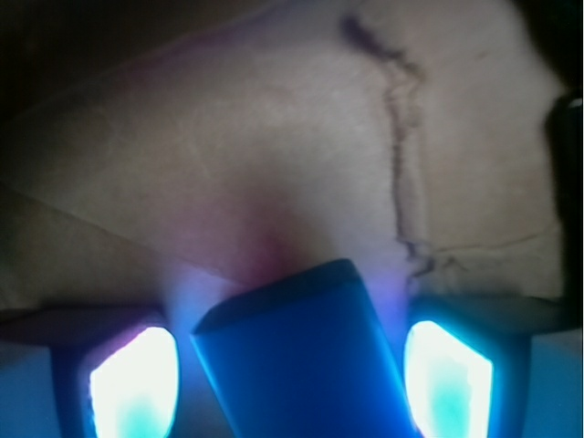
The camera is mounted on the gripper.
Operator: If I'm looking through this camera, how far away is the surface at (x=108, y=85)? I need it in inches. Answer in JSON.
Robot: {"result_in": 3.0}
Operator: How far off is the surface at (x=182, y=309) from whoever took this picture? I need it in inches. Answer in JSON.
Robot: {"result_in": 3.4}
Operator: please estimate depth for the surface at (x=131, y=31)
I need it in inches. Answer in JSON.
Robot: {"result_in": 2.9}
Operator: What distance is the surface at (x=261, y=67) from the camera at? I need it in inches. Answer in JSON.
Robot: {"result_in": 3.0}
